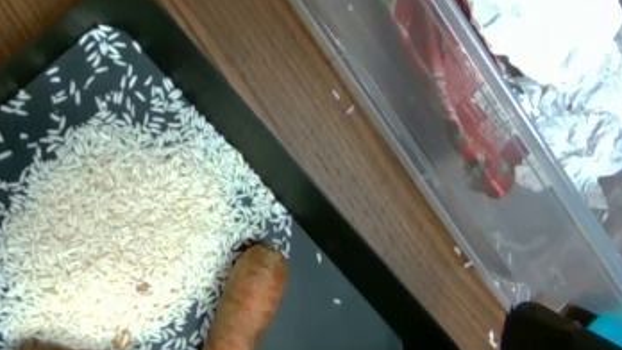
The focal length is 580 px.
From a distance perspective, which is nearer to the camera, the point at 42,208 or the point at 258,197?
the point at 42,208

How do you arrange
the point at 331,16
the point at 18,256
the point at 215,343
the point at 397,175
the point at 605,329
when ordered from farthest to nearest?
the point at 605,329 → the point at 397,175 → the point at 331,16 → the point at 215,343 → the point at 18,256

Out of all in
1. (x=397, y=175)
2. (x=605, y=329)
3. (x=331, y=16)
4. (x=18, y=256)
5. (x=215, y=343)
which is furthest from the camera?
(x=605, y=329)

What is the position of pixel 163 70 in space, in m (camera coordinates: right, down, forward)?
(-0.073, -0.051, 0.277)

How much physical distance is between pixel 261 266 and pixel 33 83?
0.459ft

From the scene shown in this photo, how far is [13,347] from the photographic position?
0.832 ft

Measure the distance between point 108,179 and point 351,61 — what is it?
14.4cm

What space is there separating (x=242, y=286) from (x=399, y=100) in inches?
5.18

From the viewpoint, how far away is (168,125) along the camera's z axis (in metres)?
0.280

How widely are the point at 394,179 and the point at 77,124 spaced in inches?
6.94

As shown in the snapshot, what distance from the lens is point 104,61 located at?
265 millimetres

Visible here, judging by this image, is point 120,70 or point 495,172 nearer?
point 120,70

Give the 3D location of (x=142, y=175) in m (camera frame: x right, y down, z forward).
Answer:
(-0.082, 0.001, 0.275)

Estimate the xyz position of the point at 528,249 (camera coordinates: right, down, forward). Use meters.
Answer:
(0.112, 0.038, 0.330)

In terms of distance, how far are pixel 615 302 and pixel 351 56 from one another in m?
0.172

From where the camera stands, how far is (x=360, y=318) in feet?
1.094

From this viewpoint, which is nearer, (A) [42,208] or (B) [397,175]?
(A) [42,208]

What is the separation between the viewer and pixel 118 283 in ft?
0.894

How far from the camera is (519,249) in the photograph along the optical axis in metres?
0.336

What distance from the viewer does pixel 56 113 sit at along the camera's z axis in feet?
0.843

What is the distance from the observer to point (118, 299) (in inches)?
10.74

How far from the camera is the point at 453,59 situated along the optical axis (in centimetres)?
28.7

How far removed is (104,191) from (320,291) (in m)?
0.127
